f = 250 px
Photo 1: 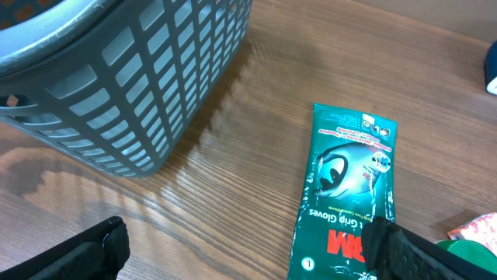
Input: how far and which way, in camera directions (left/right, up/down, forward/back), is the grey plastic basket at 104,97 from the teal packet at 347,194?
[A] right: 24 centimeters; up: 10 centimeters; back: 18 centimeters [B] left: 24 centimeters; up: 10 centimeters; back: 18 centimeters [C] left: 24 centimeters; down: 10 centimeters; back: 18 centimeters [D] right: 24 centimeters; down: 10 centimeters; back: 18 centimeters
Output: B
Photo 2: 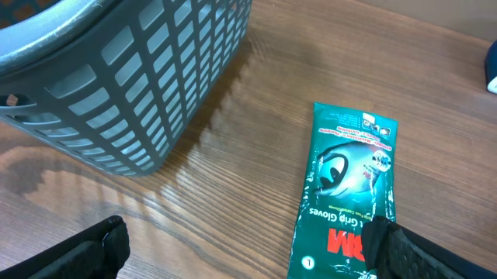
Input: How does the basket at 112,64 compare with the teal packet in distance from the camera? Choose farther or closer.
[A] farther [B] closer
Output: B
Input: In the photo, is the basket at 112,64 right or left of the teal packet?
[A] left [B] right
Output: A
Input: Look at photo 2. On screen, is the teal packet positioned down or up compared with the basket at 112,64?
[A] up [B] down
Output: B
